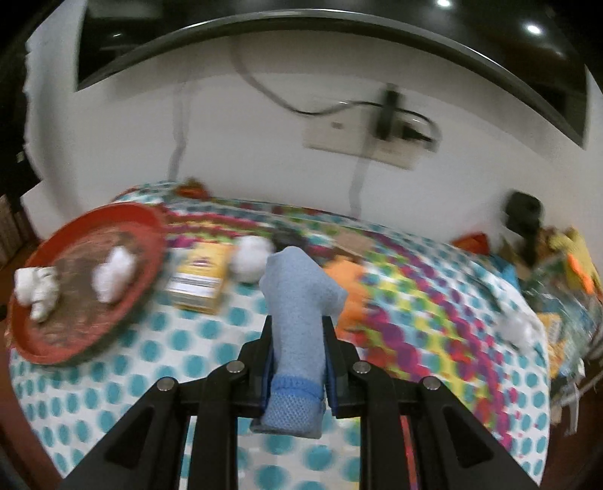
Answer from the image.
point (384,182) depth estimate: 14 in
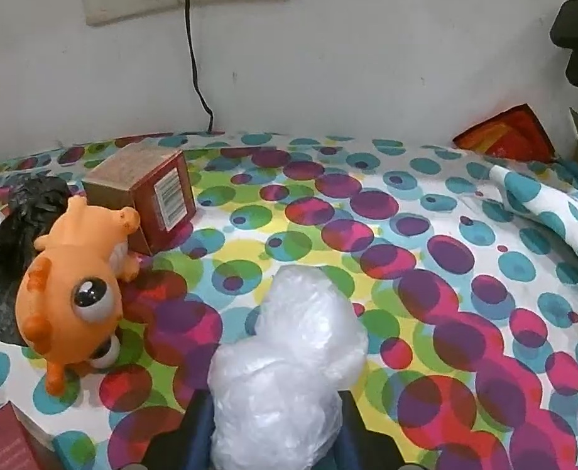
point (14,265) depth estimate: 6 in
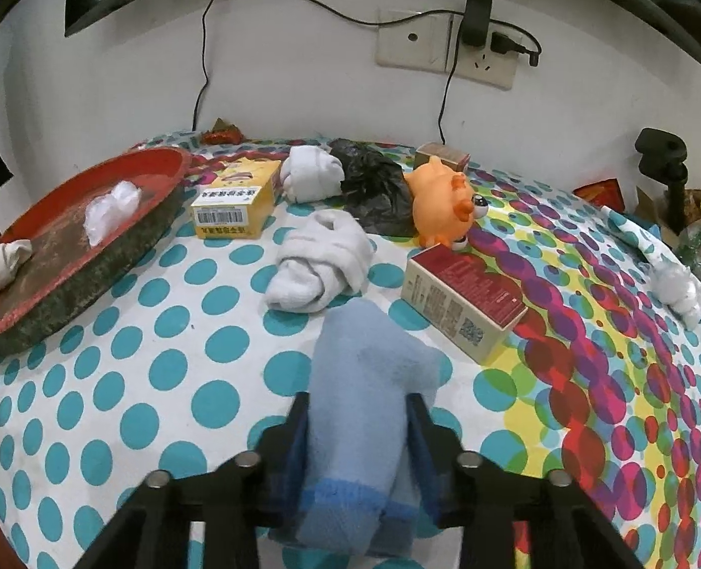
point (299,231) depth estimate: 7 in
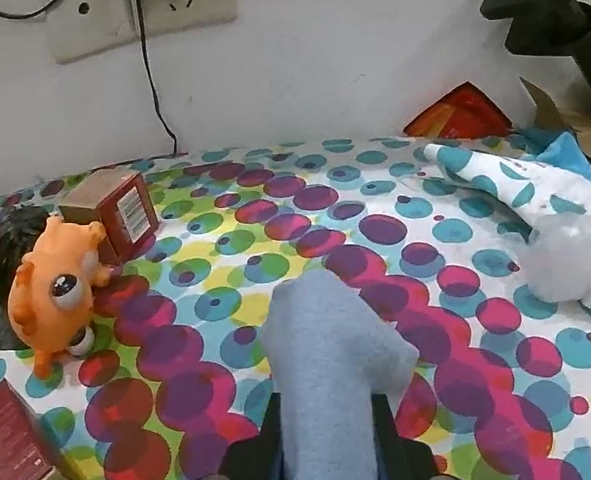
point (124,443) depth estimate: 6 in
